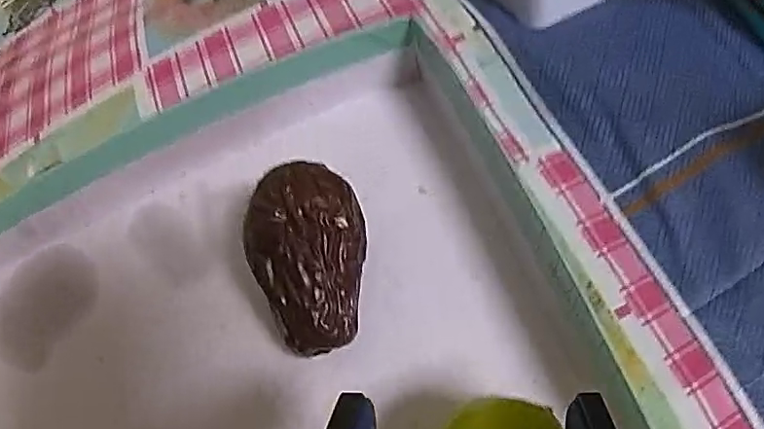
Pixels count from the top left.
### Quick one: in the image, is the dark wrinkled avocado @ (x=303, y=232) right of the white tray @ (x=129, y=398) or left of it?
right

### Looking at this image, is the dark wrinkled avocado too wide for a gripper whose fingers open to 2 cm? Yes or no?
yes

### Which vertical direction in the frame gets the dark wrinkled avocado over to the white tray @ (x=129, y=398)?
down

